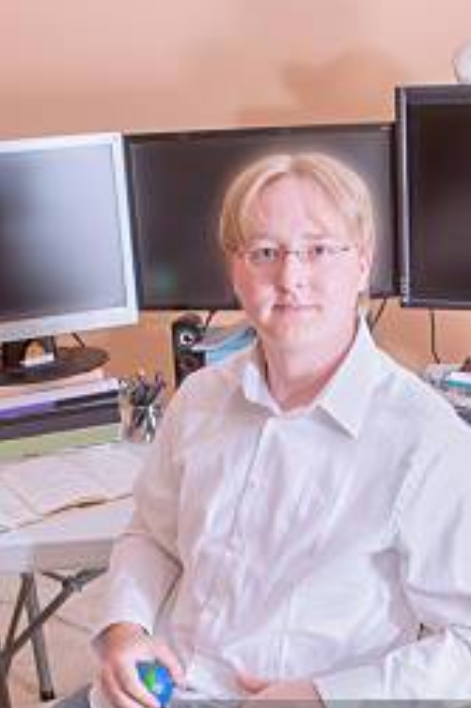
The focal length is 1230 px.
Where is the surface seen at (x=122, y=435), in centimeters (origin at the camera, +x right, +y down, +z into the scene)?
(-20, 15, 223)

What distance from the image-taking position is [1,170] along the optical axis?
2.25 m

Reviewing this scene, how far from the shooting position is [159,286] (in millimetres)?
2387

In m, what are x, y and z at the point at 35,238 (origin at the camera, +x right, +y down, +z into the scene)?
(-0.36, -0.21, 2.30)

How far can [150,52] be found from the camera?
2.70 meters

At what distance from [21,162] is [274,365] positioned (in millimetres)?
820

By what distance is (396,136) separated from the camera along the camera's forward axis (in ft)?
7.39

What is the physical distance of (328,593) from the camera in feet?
5.09

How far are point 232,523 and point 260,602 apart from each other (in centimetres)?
11

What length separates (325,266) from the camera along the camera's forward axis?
1.60 metres

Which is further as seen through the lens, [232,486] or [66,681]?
[66,681]

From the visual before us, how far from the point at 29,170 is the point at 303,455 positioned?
0.93 metres

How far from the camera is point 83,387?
2.24 metres

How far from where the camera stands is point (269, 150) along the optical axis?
2.30 m

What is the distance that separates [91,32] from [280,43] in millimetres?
398

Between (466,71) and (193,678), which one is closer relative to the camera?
(193,678)

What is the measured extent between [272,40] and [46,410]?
3.27 feet

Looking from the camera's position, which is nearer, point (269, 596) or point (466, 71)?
point (269, 596)

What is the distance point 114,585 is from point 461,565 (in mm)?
510

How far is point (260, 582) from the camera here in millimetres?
1600

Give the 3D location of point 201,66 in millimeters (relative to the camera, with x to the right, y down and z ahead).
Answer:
(-69, -607, 2712)

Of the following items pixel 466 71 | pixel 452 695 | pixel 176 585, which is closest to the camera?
pixel 452 695

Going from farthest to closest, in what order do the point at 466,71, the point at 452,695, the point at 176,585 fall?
the point at 466,71, the point at 176,585, the point at 452,695
